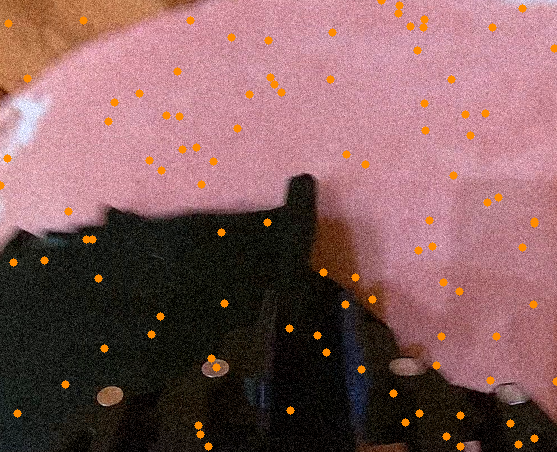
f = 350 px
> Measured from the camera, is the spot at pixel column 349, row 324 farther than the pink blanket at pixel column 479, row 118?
no
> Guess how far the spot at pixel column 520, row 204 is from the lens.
134 mm
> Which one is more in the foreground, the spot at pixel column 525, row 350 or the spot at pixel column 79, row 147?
the spot at pixel column 525, row 350
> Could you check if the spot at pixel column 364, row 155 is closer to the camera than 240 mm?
yes
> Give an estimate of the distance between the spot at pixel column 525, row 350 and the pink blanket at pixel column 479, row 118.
120 mm
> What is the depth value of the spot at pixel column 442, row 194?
152 mm
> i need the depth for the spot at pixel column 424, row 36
190 mm
